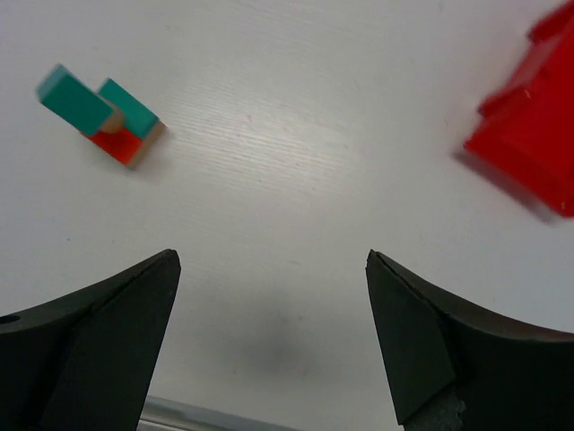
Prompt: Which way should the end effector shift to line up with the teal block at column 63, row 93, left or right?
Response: Left, that's it.

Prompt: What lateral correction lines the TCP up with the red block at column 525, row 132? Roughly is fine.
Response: 24 centimeters right or so.

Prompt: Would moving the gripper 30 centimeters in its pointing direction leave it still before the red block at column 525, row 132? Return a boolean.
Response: false

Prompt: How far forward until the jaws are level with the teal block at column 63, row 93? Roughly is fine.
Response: Roughly 12 centimeters.

